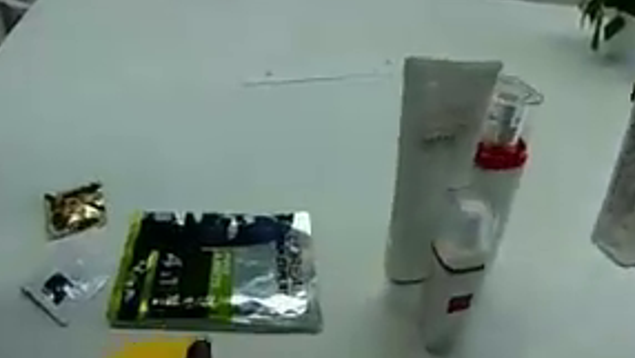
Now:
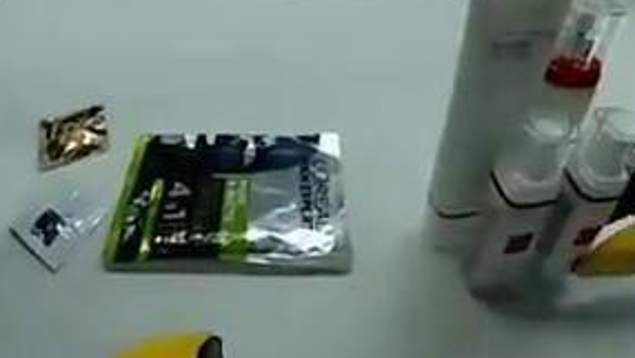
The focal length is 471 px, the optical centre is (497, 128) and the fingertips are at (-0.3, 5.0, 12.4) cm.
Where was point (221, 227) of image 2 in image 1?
[209, 292]
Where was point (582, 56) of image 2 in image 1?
[508, 141]
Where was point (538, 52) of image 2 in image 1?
[464, 142]
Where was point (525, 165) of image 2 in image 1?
[458, 237]
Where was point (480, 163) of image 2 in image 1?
[423, 237]
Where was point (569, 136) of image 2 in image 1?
[497, 210]
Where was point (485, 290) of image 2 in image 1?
[437, 345]
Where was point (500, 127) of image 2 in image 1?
[436, 207]
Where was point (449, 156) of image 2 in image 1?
[398, 232]
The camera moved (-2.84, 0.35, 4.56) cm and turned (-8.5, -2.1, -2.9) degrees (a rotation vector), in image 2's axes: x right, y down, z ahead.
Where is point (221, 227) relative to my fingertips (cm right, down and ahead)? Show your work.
Same point in image 1: (209, 292)
Lens distortion: too large to triangulate
Depth by eye ≈ 24.8 cm
Right of the camera ≈ -16.9 cm
Down from the camera ≈ 6.0 cm
From the fingertips = (right, down, depth) - fingertips = (-16.9, 6.0, 24.8) - (-0.3, 5.0, 12.4) = (-16.6, 1.0, 12.4) cm
If I closed now, would that point be between the fingertips? no
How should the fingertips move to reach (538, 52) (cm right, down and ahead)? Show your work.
Same point in image 1: (464, 142)
Lens distortion: small
Corrected for the turn = (464, 142) rotated by (8.5, 2.1, 2.9) degrees = (482, 71)
Parallax in x = 482 - 538 = -56 px
Pixels from centre = 482 - 497 = -15 px
Depth = (focal length · move right - pixels from centre · move ahead) / parallax = (471 · (-2.84) - (-15) · 4.56) / (-56) = (-1337.64 - (-68.4)) / (-56) = -1269.24 / (-56) = 22.7 cm
Right of the camera = (x - centre x) · depth / focal length = (538 - 497) · 22.7 / 471 = 2.0 cm
Down from the camera = (y - centre y) · depth / focal length = (52 - 128) · 22.7 / 471 = -3.7 cm
From the fingertips = (right, down, depth) - fingertips = (2.0, -3.7, 22.7) - (-0.3, 5.0, 12.4) = (2.3, -8.7, 10.3) cm
If I closed now, would that point be between the fingertips? no
